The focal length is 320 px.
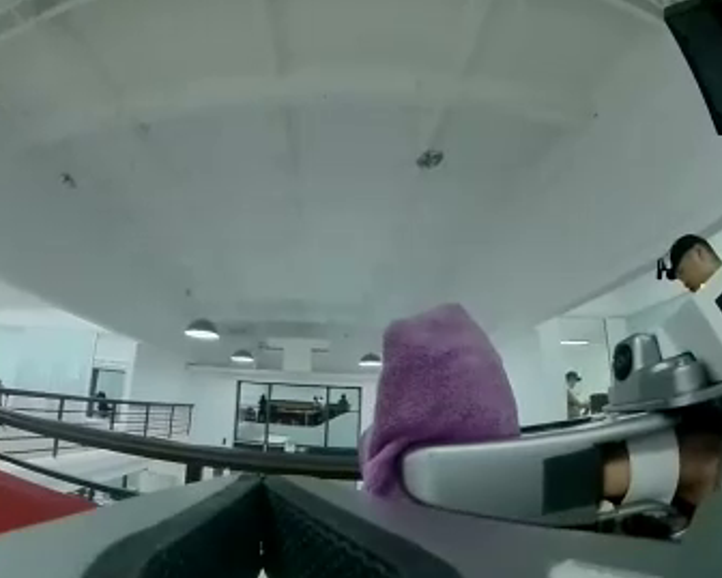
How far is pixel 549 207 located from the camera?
3545mm

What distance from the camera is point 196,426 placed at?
722.6 centimetres

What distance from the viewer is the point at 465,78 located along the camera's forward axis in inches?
95.41

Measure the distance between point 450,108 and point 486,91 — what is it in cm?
33.3

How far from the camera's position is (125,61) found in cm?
176.0

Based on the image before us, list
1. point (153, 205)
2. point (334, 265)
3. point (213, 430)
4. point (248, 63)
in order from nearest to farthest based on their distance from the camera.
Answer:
point (248, 63) → point (153, 205) → point (334, 265) → point (213, 430)

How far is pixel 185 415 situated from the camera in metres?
7.065

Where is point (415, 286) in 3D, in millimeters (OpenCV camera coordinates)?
(1020, -44, 6257)

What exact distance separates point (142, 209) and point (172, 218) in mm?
423

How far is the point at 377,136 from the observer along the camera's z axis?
300.2 cm

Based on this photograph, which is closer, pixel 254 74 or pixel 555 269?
pixel 254 74

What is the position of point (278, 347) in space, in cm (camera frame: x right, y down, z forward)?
(-175.5, 126.3, 681.7)

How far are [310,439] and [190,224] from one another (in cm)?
637.3

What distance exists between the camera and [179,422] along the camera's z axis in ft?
21.953

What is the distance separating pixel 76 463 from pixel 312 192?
15.170ft

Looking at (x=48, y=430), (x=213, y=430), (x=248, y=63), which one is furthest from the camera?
(x=213, y=430)

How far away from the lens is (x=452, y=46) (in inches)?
84.97

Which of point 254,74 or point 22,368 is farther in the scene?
point 22,368

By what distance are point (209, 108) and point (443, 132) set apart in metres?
2.090

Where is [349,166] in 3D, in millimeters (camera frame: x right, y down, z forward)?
(-84, -1271, 3354)

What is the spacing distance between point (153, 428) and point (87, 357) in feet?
6.875

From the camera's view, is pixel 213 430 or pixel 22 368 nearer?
pixel 22 368

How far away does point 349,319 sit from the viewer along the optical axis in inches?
295.67
